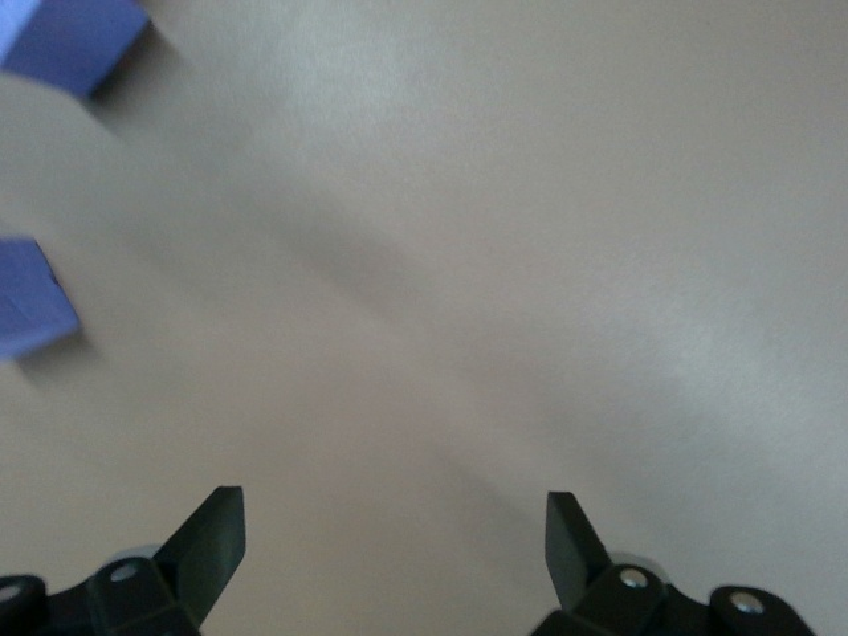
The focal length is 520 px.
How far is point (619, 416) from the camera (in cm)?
30.6
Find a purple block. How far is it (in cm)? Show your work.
Location: (36, 312)
Edges: (39, 249), (39, 347)
Size in the image = 347 - 249 = 98 px
Physical size ≈ 6.1 cm
Distance from the camera = focal length × physical size / size in the image = 520 × 6.1 / 98 = 32.4 cm
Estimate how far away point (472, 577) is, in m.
0.335
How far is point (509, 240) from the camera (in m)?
0.293
